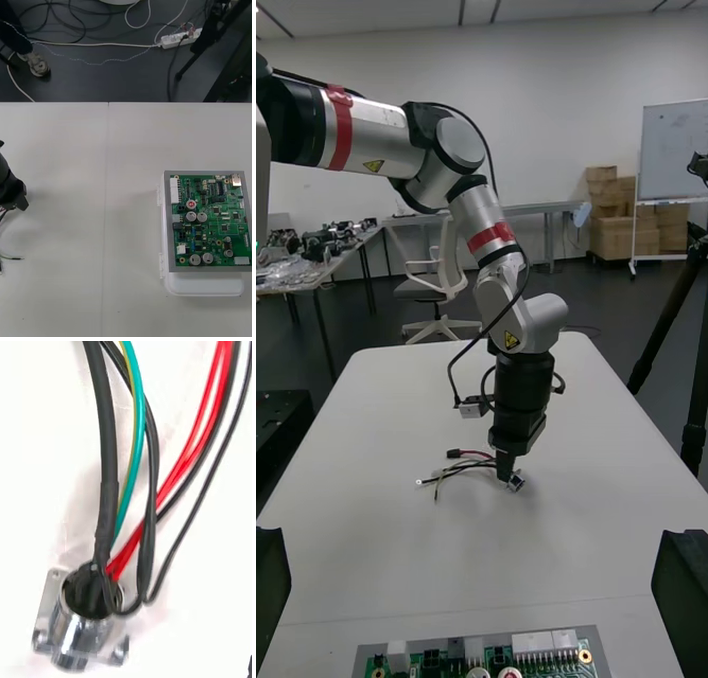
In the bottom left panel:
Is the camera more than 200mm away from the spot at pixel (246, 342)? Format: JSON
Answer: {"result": false}
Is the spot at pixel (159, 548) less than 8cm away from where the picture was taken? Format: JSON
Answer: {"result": false}
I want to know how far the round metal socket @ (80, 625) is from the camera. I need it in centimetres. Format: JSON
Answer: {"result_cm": 10.8}
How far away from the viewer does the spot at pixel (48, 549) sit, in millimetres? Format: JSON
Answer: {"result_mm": 136}
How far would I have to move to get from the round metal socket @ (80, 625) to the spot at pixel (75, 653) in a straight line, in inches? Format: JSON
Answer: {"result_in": 0.4}
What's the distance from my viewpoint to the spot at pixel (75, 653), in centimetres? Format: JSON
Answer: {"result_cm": 11.1}
